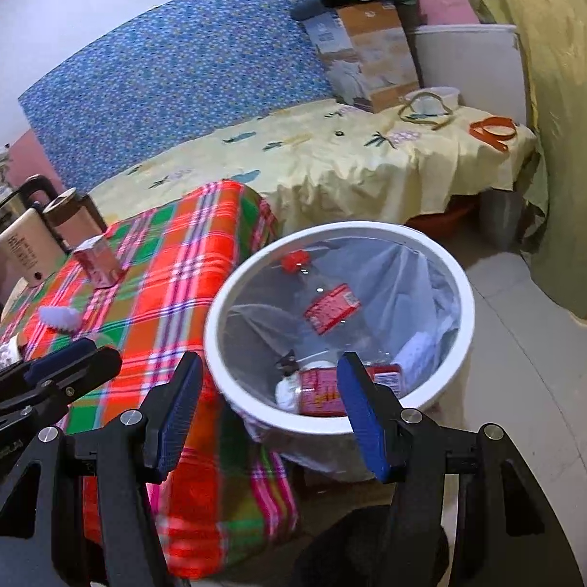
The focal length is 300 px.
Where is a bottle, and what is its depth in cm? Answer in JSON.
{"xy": [332, 308], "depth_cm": 29.8}
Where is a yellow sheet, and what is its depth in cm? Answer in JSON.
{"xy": [308, 158], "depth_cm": 73.9}
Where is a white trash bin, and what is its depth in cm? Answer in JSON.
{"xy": [332, 456], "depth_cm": 20.2}
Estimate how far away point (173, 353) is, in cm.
26.7
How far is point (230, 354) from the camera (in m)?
0.270
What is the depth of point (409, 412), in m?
0.076
